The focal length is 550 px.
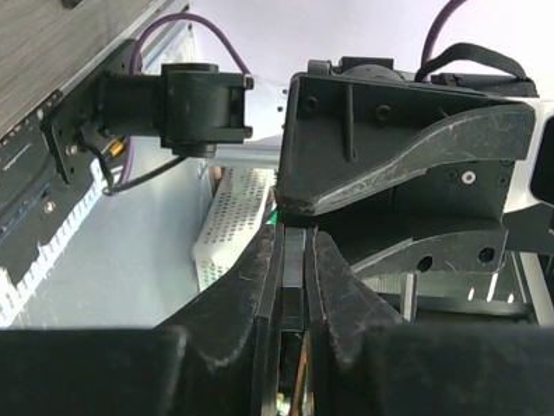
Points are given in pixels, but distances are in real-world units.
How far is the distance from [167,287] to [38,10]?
1.486 ft

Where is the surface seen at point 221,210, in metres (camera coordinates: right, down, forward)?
(-0.095, 0.003, 0.959)

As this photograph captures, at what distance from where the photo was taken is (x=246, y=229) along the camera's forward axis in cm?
90.8

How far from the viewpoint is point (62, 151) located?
0.490 metres

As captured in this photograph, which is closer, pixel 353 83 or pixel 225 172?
pixel 353 83

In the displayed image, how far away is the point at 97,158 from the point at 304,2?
0.397 meters

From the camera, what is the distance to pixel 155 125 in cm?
53.8

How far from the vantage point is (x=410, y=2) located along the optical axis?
2.466 ft

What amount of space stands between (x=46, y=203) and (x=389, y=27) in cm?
53.7

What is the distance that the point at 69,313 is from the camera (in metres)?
0.536

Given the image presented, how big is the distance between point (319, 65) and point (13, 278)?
13.03 inches

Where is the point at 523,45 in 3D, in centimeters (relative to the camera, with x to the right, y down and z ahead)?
(35.9, -23.6, 76.6)

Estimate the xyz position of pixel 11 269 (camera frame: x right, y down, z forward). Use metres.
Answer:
(-0.207, 0.048, 0.440)

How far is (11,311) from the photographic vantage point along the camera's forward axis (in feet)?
1.462

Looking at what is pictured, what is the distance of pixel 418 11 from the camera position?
75.9cm

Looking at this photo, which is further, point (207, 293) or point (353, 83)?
point (353, 83)

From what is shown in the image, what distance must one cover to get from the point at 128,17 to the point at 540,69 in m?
0.587

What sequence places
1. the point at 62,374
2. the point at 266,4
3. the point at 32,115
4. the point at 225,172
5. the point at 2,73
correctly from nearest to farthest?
the point at 62,374, the point at 2,73, the point at 32,115, the point at 266,4, the point at 225,172

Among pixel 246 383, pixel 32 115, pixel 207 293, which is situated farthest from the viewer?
pixel 32 115

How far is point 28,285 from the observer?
466mm

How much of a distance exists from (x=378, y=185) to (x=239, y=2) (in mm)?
684

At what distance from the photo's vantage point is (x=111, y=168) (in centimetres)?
58.4

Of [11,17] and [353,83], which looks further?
[11,17]
